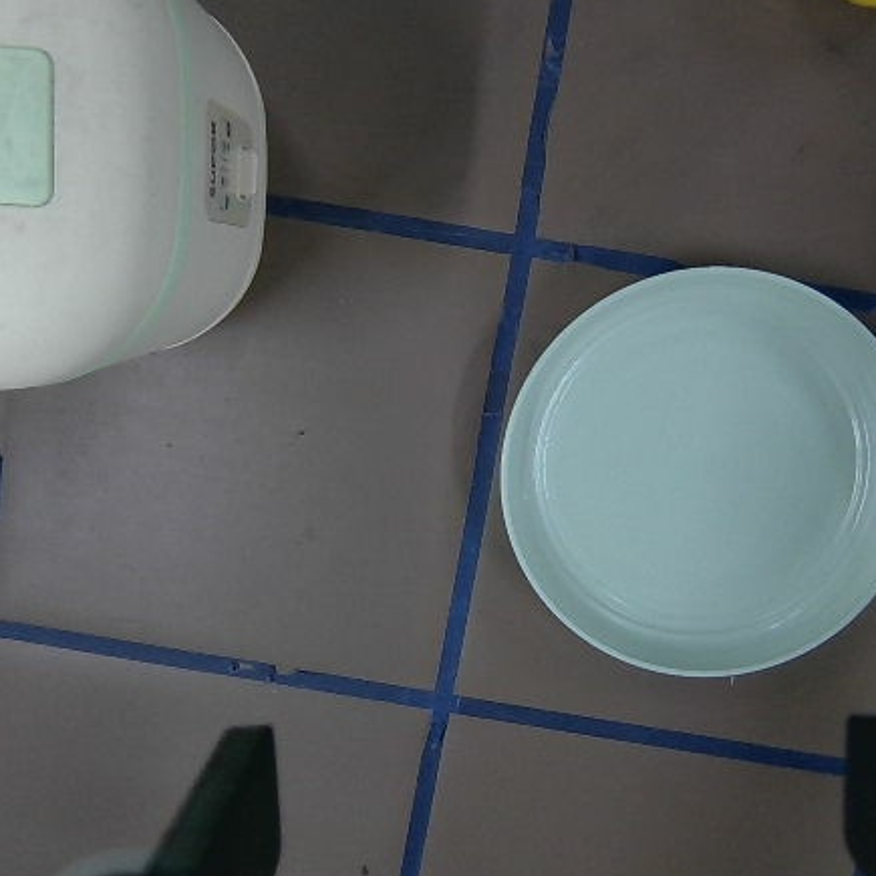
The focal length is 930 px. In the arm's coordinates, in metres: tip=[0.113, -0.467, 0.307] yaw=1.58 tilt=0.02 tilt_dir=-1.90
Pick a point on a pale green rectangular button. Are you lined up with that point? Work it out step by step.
Pale green rectangular button: at (9, 162)
Going straight down, the gripper lands at: (526, 469)
Error right in the picture ≈ -0.151 m
Error up in the picture ≈ 0.122 m
Picture right, in the arm's axes = (cos(yaw), sin(yaw)) = (cos(1.58), sin(1.58)) = (-0.009, 1.000)
Picture up, in the arm's axes = (-sin(yaw), cos(yaw)) = (-1.000, -0.009)
Move = error right × picture right + error up × picture up = -0.151 × (-0.009, 1.000) + 0.122 × (-1.000, -0.009) = (-0.121, -0.152) m
Target = tip + move = (0.113, -0.467) + (-0.121, -0.152) = (-0.008, -0.619) m
Distance to move = √((-0.121)² + (-0.152)²) = 0.194 m
Lined up (within 0.02 m)? 0.194 ≥ 0.02, so no
